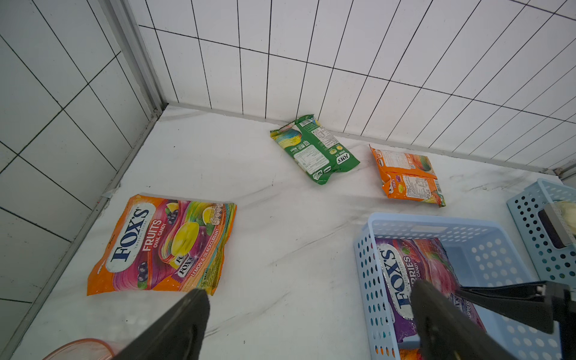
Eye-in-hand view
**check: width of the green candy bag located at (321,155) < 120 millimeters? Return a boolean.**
false

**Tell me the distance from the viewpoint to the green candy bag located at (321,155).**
443 millimeters

